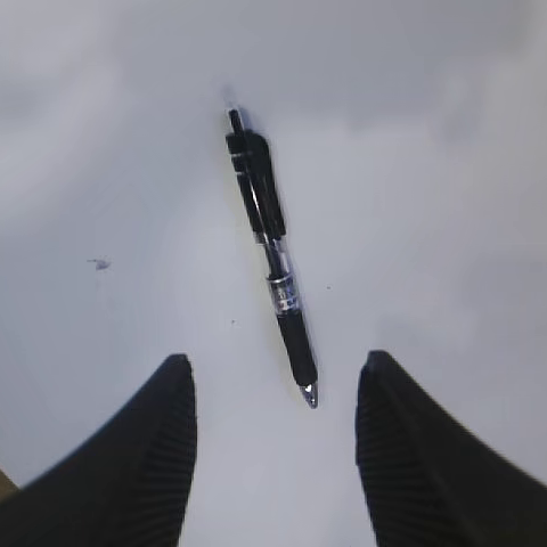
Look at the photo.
Q1. How far in front of the end effector tip, along its axis, is the pen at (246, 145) (centimetres)? Number only.
A1. 12.3

Q2. Vertical offset of the pen w.r.t. gripper axis, end-effector frame. In centimetres, please. Number only. Count up as positive.
A2. 1.9

Q3. How far left/right must the TCP travel to sit in line with the pen (centimetres)? Number only. Use signs: + is left.
A3. 0.9

